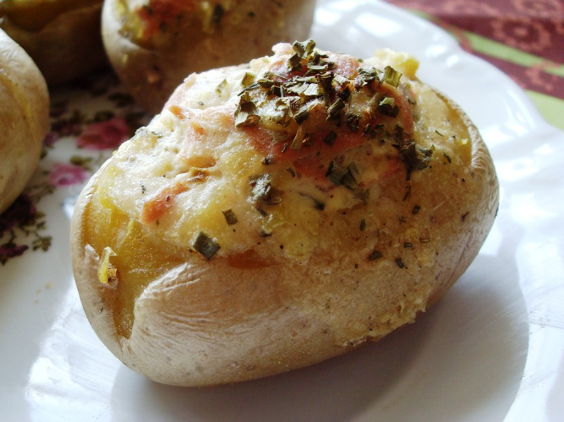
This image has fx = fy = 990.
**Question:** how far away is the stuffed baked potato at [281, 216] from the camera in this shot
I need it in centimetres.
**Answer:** 19.8

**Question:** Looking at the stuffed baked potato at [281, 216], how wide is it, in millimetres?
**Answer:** 62

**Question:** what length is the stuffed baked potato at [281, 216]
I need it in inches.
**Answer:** 3.5

